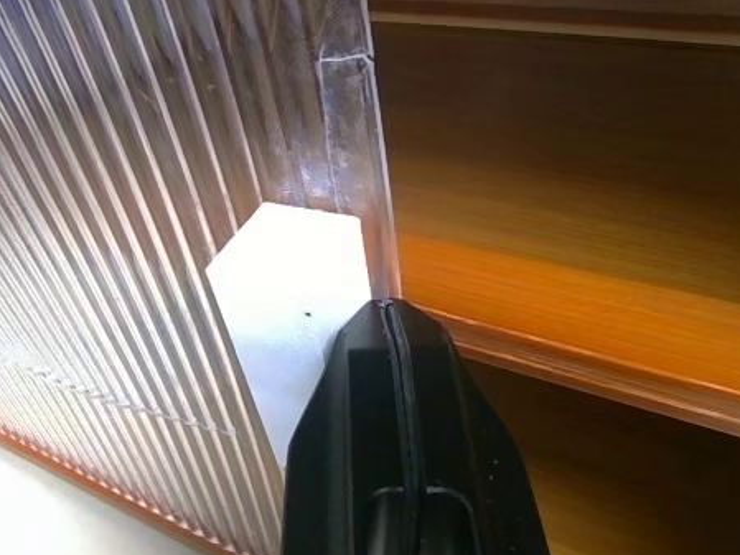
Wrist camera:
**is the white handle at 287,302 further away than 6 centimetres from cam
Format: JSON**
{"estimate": true}

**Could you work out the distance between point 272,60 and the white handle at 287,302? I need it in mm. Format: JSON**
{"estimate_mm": 38}

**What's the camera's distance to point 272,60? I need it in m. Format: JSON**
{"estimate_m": 0.102}

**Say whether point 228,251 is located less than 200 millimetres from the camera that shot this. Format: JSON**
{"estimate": true}

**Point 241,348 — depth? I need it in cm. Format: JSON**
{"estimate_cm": 11.6}

